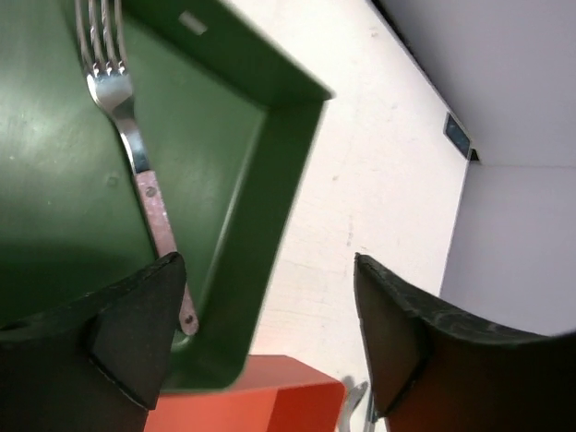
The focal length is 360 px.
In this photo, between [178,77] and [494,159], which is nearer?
[178,77]

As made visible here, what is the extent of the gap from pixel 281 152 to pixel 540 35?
304 millimetres

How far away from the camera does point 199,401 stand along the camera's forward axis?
0.876 ft

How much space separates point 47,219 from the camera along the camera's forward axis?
0.607 ft

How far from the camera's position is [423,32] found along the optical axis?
1.353ft

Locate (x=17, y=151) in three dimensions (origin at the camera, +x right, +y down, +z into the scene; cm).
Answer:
(-13.2, -3.1, 17.3)

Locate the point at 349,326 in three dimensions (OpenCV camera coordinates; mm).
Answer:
(68, 122, 401)

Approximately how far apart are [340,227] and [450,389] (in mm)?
310

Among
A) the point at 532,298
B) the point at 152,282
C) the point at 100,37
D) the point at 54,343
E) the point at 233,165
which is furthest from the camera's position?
the point at 532,298

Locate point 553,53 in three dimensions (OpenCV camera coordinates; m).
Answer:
(0.273, -0.168, 0.377)

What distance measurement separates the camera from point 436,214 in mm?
531

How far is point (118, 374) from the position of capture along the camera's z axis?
88 millimetres

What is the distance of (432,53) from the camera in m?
0.438

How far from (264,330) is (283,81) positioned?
0.658 ft

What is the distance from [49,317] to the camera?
3.18 inches

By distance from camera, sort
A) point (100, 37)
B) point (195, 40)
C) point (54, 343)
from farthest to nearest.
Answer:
point (195, 40), point (100, 37), point (54, 343)

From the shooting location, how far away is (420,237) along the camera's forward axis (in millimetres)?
503

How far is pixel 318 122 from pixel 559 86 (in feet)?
1.151

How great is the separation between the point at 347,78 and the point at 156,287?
0.301 metres

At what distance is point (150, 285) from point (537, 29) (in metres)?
0.425

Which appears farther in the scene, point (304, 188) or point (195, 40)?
point (304, 188)

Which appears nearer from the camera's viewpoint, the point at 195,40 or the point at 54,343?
the point at 54,343

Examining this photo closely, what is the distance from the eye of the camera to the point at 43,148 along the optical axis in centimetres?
18.1
